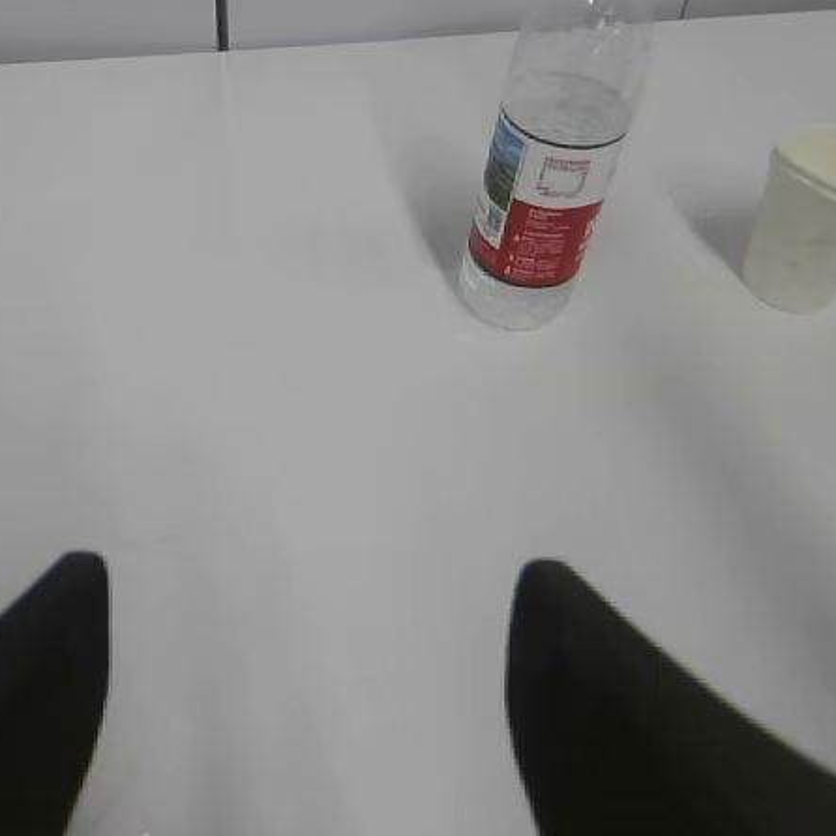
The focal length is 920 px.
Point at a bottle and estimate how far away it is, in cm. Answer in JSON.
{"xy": [578, 62], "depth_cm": 40.2}
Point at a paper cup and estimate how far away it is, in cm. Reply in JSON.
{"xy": [833, 194], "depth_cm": 46.3}
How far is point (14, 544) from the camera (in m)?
0.399
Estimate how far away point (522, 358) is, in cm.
48.6
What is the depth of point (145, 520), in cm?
40.9
